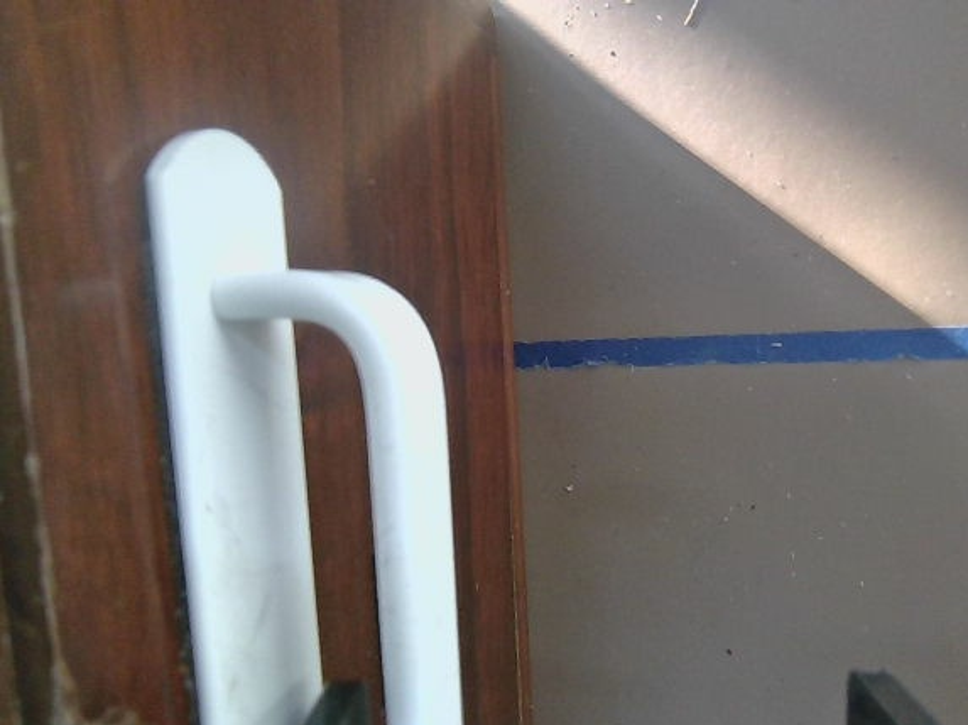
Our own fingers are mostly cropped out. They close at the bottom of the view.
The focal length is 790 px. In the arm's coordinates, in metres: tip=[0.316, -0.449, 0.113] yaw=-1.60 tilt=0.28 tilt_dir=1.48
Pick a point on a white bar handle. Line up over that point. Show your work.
White bar handle: pixel (230, 291)
Going straight down, the gripper lands at: (673, 547)
Offset right in the picture ≈ -0.041 m
Offset up in the picture ≈ 0.080 m
Picture right, in the arm's axes = (cos(yaw), sin(yaw)) = (cos(-1.60), sin(-1.60)) = (-0.029, -1.000)
Picture up, in the arm's axes = (-sin(yaw), cos(yaw)) = (1.000, -0.029)
Move = offset right × picture right + offset up × picture up = -0.041 × (-0.029, -1.000) + 0.080 × (1.000, -0.029) = (0.081, 0.039) m
New position = tip + move = (0.316, -0.449) + (0.081, 0.039) = (0.397, -0.410) m
Distance to move = √(0.081² + 0.039²) = 0.090 m
Lined up before moving (within 0.02 m)? 0.090 ≥ 0.02, so no
